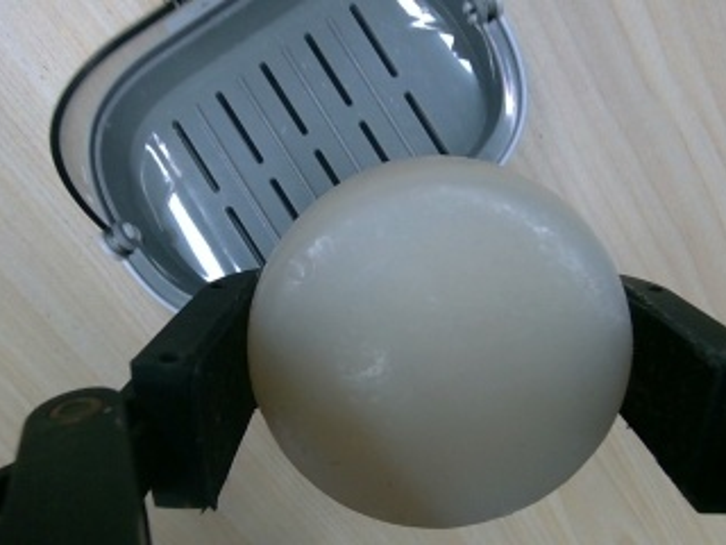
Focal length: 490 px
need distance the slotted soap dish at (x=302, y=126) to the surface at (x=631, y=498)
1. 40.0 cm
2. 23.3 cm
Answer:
2.
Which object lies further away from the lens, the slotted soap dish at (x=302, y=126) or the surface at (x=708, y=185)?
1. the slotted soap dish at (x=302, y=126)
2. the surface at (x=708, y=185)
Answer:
2.
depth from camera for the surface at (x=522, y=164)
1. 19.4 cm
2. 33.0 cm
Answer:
1.
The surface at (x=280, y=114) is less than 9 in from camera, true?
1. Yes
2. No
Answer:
1.
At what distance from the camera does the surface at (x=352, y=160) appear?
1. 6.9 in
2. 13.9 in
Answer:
1.
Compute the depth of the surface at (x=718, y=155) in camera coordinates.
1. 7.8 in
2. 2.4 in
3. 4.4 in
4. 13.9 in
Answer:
1.
